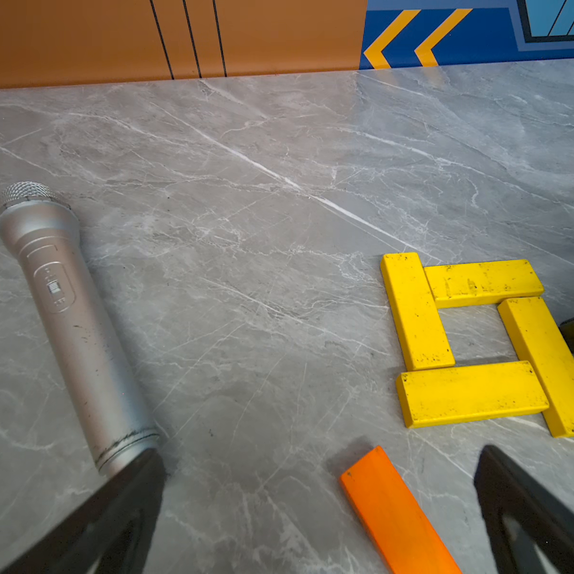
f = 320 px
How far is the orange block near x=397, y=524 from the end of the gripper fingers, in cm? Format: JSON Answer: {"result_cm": 11}
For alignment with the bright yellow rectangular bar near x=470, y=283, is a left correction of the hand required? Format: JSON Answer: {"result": false}
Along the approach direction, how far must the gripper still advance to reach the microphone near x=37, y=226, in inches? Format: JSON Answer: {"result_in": 6}
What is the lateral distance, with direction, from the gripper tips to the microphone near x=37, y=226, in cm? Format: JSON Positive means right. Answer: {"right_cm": -20}
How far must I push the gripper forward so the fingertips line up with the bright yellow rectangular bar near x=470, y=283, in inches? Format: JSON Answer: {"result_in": 6}
